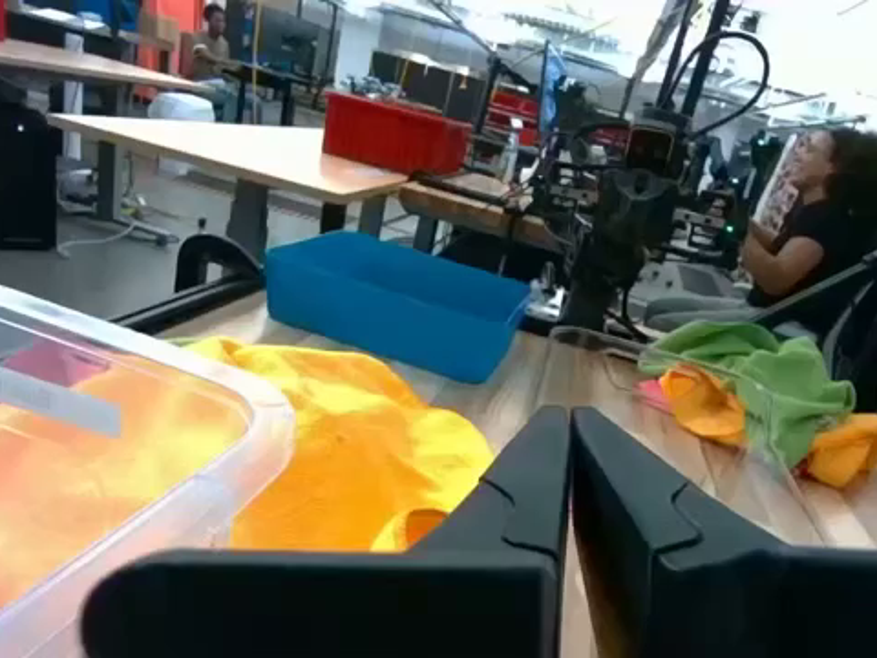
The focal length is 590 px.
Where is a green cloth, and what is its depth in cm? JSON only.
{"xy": [797, 403], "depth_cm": 56.7}
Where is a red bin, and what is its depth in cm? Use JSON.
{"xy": [388, 136], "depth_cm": 203.4}
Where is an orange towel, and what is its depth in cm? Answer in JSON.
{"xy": [37, 483], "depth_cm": 20.9}
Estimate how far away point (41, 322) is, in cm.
19.4
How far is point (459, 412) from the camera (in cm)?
52.0
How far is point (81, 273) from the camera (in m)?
2.692
